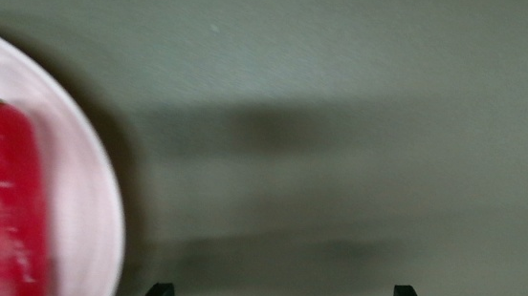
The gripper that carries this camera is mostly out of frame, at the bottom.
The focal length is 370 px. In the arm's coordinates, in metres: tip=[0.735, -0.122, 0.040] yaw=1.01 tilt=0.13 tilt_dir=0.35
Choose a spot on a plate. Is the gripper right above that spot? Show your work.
Plate: pixel (86, 212)
Where the gripper would land: (282, 248)
Gap right in the image ≈ -0.098 m
Gap up in the image ≈ 0.030 m
Image right, in the arm's axes = (cos(yaw), sin(yaw)) = (cos(1.01), sin(1.01)) = (0.532, 0.847)
Image up, in the arm's axes = (-sin(yaw), cos(yaw)) = (-0.847, 0.532)
Move = gap right * image right + gap up * image up = -0.098 * (0.532, 0.847) + 0.030 * (-0.847, 0.532) = (-0.078, -0.067) m
Goal = tip + move = (0.735, -0.122) + (-0.078, -0.067) = (0.657, -0.189) m
Distance to move = sqrt((-0.078)^2 + (-0.067)^2) = 0.103 m
Lined up (within 0.02 m)? 0.103 >= 0.02, so no
